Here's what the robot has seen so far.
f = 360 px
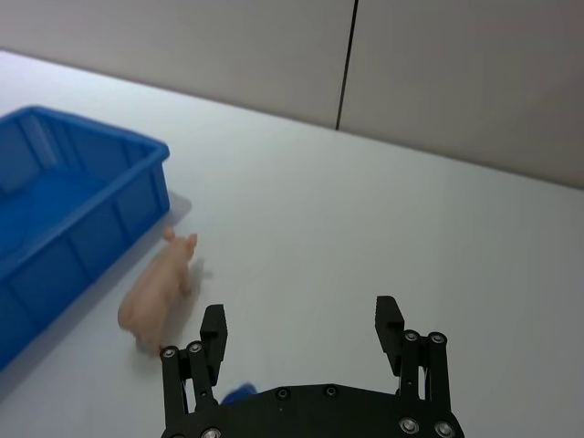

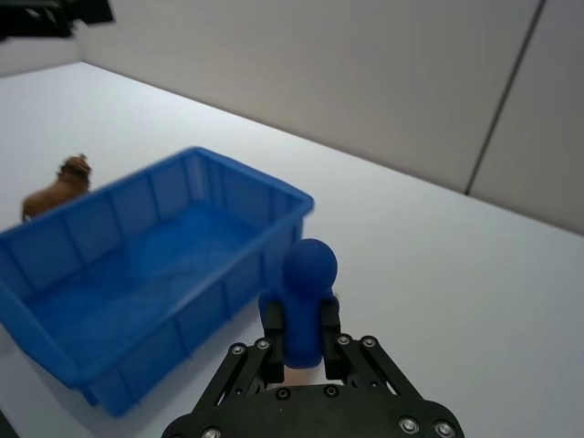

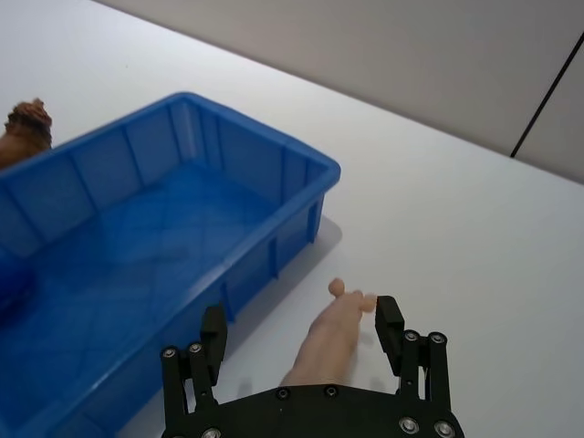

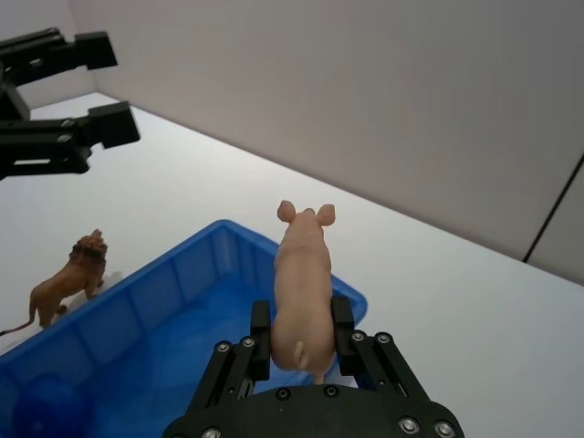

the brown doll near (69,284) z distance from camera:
13.3in
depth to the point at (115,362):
12.4in
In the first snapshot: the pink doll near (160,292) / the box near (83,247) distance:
3.2in
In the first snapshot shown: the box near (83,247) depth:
10.8in
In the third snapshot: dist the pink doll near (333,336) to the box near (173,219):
7.1in
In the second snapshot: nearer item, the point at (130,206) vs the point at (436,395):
the point at (436,395)
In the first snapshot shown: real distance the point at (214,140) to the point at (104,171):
5.8in
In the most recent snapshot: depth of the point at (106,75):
32.4in
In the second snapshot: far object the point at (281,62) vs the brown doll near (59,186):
the point at (281,62)
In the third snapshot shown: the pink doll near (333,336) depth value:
7.8in
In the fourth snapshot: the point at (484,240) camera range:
17.9in
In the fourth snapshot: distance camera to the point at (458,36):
14.3in
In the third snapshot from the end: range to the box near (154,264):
14.4in
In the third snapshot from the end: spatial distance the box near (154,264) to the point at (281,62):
14.9in
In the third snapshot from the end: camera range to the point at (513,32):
14.8in
